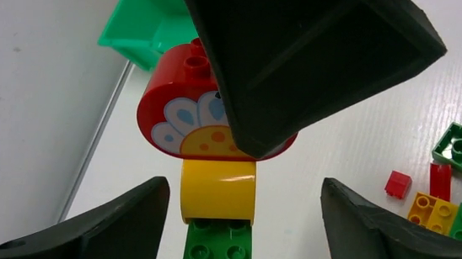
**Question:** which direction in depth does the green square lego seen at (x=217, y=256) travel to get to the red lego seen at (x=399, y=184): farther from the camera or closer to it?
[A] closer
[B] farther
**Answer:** [B]

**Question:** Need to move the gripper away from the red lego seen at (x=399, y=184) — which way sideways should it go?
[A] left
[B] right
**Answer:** [A]

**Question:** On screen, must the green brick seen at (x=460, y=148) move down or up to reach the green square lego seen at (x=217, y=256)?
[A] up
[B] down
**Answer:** [B]

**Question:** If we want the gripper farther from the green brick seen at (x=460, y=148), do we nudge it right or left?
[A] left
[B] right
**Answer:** [A]

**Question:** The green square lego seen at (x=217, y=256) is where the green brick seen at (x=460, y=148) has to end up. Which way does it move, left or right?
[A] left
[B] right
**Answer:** [A]

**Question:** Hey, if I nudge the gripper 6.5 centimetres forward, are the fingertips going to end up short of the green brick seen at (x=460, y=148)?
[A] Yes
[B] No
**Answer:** [A]

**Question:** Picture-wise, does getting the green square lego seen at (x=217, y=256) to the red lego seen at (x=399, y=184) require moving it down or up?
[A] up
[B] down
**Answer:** [A]

